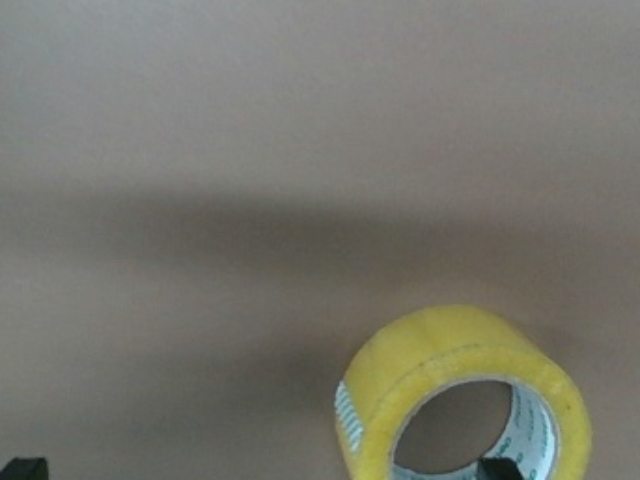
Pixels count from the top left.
Which one is more in the foreground, the point at (484, 15) or the point at (491, 477)?
the point at (491, 477)
Which one is more in the foreground, the point at (616, 408) or the point at (32, 167)?
the point at (32, 167)
Along the viewing direction, how far away is the point at (170, 94) (centimeters)?
approximately 30.7 cm
the depth at the point at (69, 443) (centimeters)?
approximately 33.8 cm
Judging from the image, how far is the point at (553, 96) from the point at (69, 443) (centimeters)?
approximately 27.7 cm
Tell me how far it is between the point at (491, 477) and the point at (616, 408). Measure in centimeters.
approximately 27.5 cm
i need the depth for the point at (553, 96)
Measure in centimeters.
approximately 33.5 cm
Give an estimate of the distance between the point at (32, 167) and the point at (170, 94). Measure in centimeters.
approximately 6.6 cm
